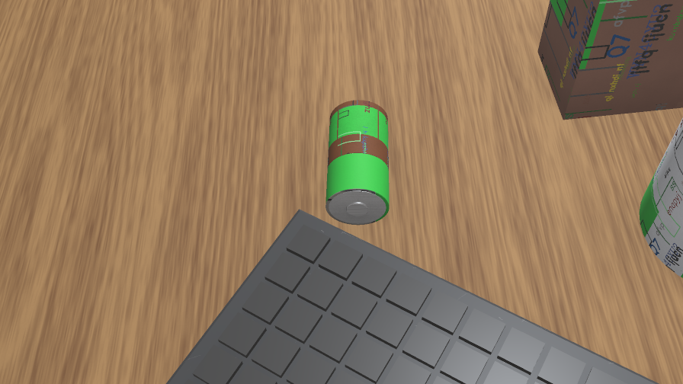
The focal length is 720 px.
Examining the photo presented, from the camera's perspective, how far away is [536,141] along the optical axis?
41.7 cm

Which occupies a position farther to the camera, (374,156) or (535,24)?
(535,24)

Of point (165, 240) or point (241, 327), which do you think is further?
point (165, 240)

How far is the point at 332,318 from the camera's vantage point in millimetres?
341

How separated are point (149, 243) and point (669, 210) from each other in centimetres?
26.2

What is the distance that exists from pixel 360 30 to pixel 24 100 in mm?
218

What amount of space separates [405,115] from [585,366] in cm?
18.0

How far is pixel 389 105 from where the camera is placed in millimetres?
438

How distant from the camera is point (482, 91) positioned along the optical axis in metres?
0.441

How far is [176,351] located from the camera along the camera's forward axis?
349 millimetres

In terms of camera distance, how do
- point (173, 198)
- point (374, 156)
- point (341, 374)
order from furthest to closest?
1. point (173, 198)
2. point (374, 156)
3. point (341, 374)

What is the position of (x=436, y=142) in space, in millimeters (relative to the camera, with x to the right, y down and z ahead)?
(55, -28, 419)

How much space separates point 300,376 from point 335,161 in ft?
0.374

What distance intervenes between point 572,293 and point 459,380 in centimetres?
8.1

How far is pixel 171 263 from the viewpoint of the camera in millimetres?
379

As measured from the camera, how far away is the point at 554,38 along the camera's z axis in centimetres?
42.4

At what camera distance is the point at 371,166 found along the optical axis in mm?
371

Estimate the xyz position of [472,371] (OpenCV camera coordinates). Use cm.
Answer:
(5.8, 7.9, 32.0)

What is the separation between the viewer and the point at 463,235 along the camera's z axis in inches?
15.02

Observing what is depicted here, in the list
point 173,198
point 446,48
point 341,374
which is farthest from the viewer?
point 446,48

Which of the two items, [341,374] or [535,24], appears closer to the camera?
[341,374]

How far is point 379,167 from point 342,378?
4.39 inches

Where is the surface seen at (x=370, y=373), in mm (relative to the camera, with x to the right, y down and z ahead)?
(13, 81, 321)
